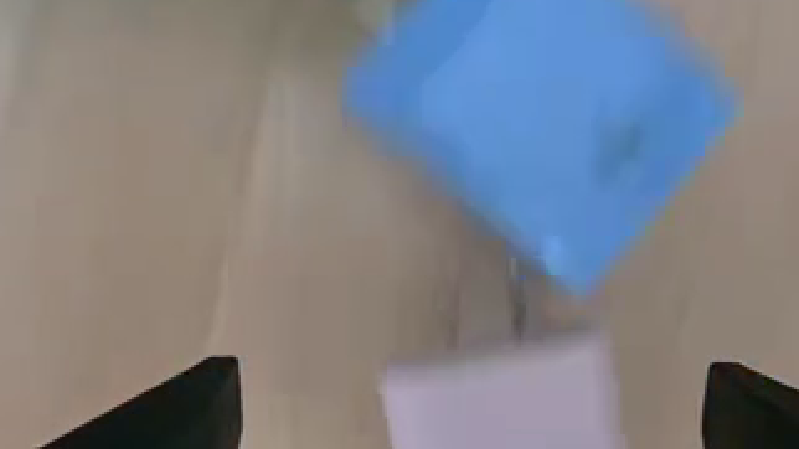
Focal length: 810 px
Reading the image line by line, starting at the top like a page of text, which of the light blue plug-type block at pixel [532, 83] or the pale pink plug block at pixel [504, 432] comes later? the pale pink plug block
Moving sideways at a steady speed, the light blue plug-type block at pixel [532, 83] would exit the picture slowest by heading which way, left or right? left
